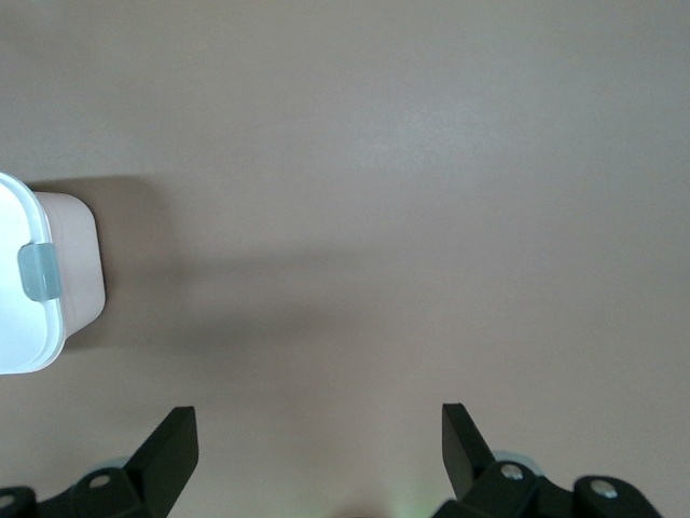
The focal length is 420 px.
- What's the overall length of the grey clip, in cm?
- about 6.8 cm
